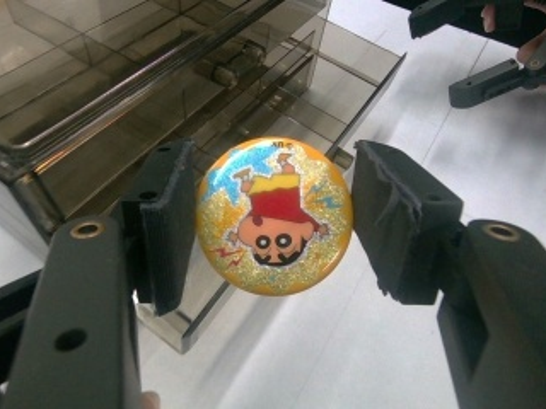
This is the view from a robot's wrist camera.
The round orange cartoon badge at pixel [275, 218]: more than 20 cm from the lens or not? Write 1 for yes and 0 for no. 0
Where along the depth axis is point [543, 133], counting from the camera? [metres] 0.323
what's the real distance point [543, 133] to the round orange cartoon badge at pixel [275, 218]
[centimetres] 32.8
